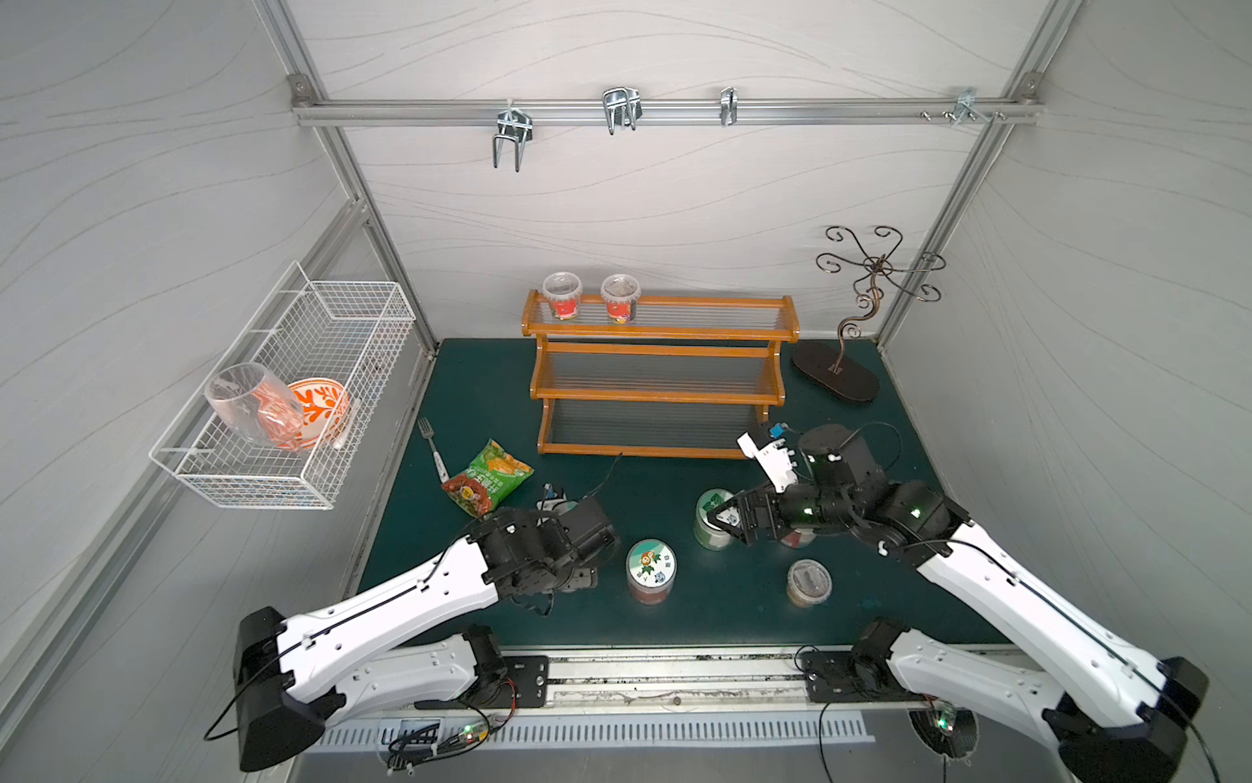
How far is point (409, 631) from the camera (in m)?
0.451
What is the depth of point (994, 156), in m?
0.891
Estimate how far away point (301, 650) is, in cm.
41.0
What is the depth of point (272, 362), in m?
0.699
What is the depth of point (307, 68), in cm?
78.1
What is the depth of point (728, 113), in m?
0.801
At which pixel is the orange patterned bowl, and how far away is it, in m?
(325, 404), 0.690 m
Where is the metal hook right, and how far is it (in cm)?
(968, 99), 78.8 cm
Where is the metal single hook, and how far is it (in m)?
(728, 110), 0.804 m
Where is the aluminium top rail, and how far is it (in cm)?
(304, 111), 79.9 cm
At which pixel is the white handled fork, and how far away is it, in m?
(427, 430), 1.064 m
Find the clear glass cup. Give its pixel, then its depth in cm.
(244, 395), 48.3 cm
